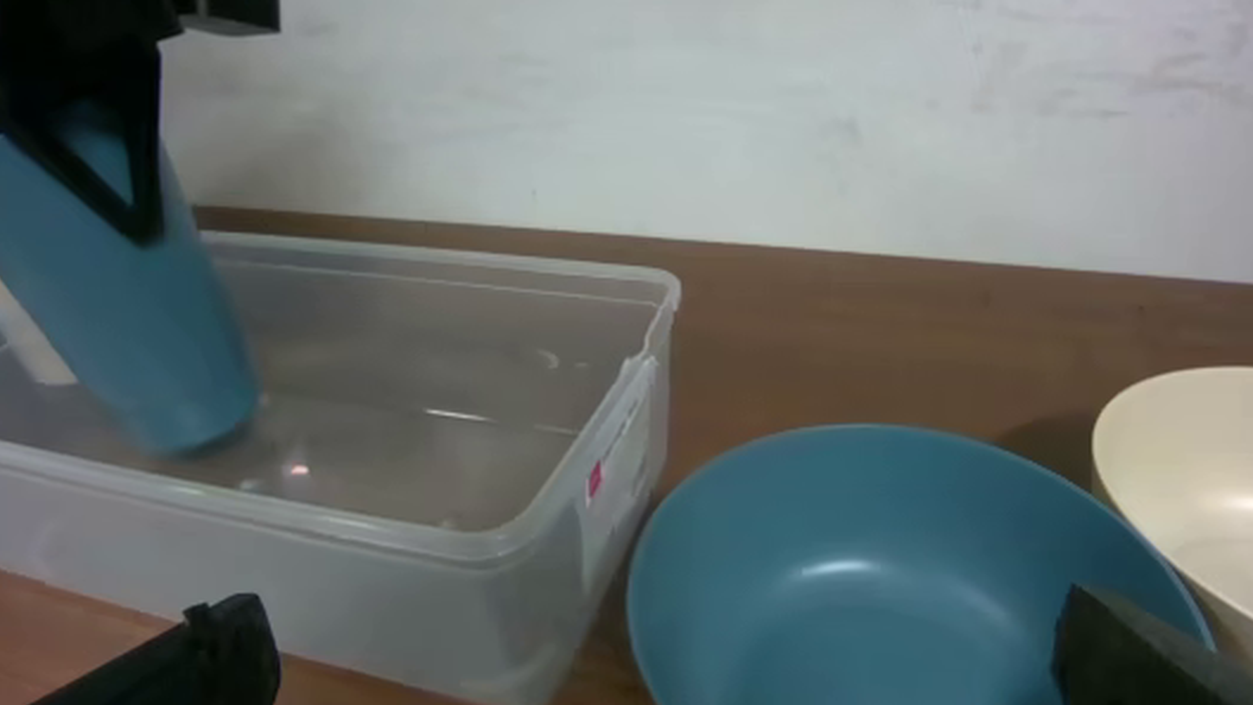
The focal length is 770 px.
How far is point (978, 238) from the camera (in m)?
0.58
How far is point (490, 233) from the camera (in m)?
0.69
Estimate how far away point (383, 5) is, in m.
0.63
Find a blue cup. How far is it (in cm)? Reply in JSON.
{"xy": [126, 305], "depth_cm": 33.9}
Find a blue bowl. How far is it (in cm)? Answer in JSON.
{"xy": [860, 561], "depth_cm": 31.2}
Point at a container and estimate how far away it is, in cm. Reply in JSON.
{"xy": [428, 471], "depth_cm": 40.0}
